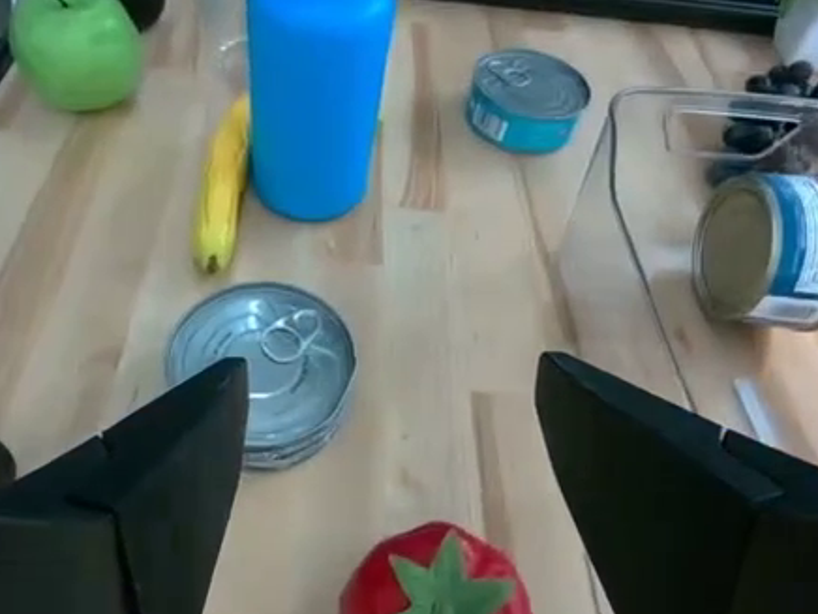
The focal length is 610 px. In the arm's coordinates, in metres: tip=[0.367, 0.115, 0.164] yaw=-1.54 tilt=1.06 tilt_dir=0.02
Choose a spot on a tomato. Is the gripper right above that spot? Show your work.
Tomato: pixel (436, 579)
Where the gripper would land: (366, 577)
Error right in the image ≈ 0.022 m
Error up in the image ≈ -0.002 m
Image right, in the arm's axes = (cos(yaw), sin(yaw)) = (cos(-1.54), sin(-1.54)) = (0.031, -1.000)
Image up, in the arm's axes = (-sin(yaw), cos(yaw)) = (1.000, 0.031)
Move = error right × image right + error up × image up = 0.022 × (0.031, -1.000) + (-0.002) × (1.000, 0.031) = (-0.001, -0.022) m
New position = tip + move = (0.367, 0.115) + (-0.001, -0.022) = (0.366, 0.093) m
Distance to move = √((-0.001)² + (-0.022)²) = 0.022 m
Lined up (within 0.02 m)? 0.022 ≥ 0.02, so no
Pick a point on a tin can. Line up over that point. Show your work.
Tin can: pixel (528, 94)
Where the gripper would land: (366, 577)
Error right in the image ≈ 0.119 m
Error up in the image ≈ 0.323 m
Image right, in the arm's axes = (cos(yaw), sin(yaw)) = (cos(-1.54), sin(-1.54)) = (0.031, -1.000)
Image up, in the arm's axes = (-sin(yaw), cos(yaw)) = (1.000, 0.031)
Move = error right × image right + error up × image up = 0.119 × (0.031, -1.000) + 0.323 × (1.000, 0.031) = (0.327, -0.109) m
New position = tip + move = (0.367, 0.115) + (0.327, -0.109) = (0.694, 0.006) m
Distance to move = √(0.327² + (-0.109)²) = 0.345 m
Lined up before moving (within 0.02 m)? 0.345 ≥ 0.02, so no
